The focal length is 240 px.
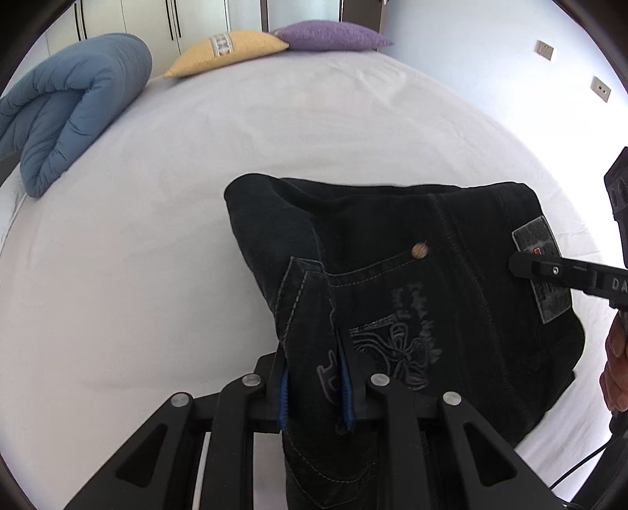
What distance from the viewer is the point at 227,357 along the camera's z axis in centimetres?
15.0

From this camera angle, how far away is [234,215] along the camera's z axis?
0.453ft

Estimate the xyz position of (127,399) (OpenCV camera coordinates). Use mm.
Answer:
(-149, 106, 126)

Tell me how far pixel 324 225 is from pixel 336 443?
0.427ft

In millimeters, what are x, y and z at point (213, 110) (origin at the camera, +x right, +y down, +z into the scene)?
(-173, -275, 322)

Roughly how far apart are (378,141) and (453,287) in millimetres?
214

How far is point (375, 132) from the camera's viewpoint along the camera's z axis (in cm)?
26.9

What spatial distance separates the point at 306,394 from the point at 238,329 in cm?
9.1

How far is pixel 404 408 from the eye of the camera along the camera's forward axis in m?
0.059

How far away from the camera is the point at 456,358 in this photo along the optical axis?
4.65 inches

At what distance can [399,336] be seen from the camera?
0.126 meters

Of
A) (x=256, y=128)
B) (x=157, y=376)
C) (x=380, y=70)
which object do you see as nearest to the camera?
(x=157, y=376)

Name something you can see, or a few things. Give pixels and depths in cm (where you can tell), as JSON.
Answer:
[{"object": "rolled blue duvet", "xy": [66, 105]}, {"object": "white bed", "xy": [156, 235], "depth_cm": 19.9}, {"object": "yellow pillow", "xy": [227, 51]}, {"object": "purple pillow", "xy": [329, 35]}, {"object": "black denim pants", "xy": [412, 283], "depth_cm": 13.8}]

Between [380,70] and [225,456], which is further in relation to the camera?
[380,70]

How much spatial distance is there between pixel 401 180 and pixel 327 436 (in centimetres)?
23.7

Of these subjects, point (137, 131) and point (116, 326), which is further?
point (137, 131)

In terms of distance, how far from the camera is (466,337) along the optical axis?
12.2 cm

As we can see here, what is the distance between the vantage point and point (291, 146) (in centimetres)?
25.3
